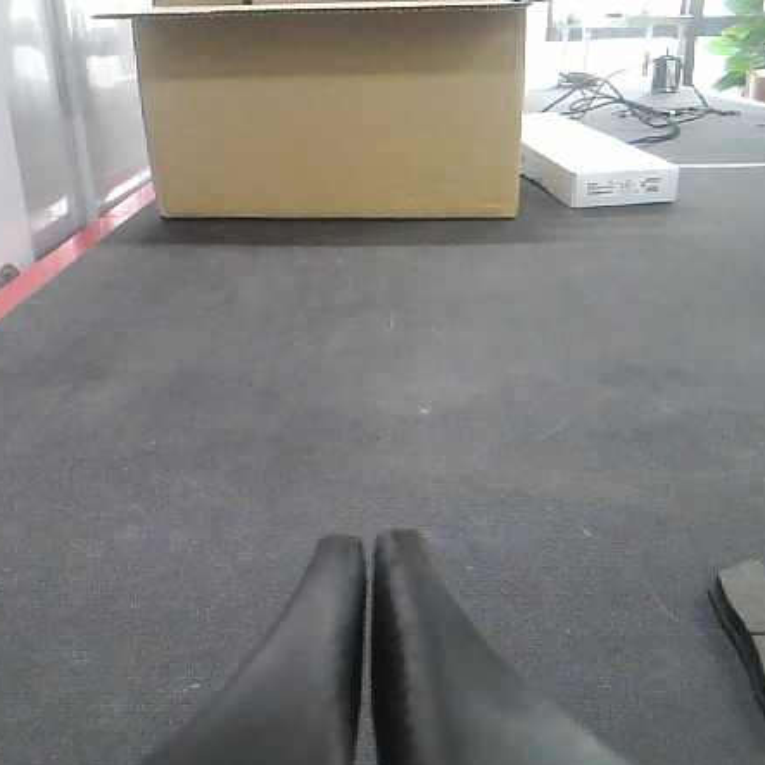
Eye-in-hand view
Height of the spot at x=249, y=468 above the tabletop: 0.0 centimetres
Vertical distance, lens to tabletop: 25.3 centimetres
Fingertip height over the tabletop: 17.6 centimetres
